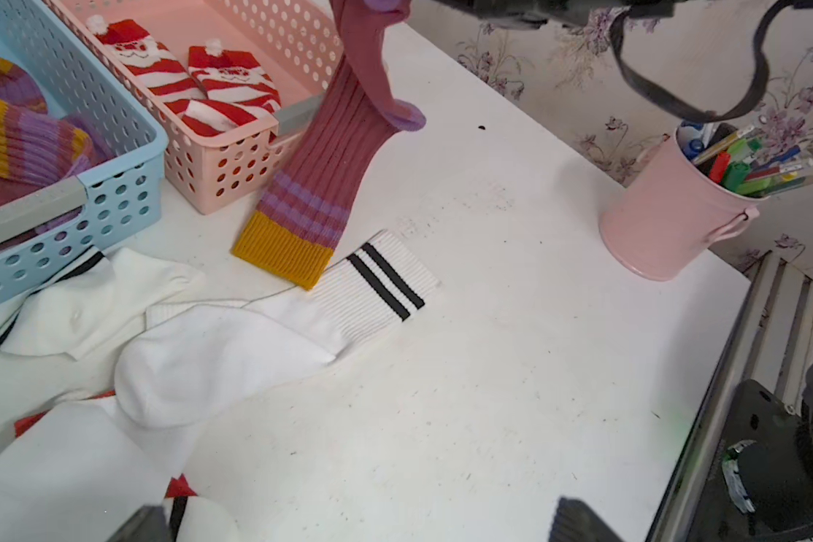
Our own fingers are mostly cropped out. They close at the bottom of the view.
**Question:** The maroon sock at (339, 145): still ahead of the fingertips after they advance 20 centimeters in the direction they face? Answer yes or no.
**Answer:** yes

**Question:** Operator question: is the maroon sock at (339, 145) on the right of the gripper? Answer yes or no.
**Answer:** no

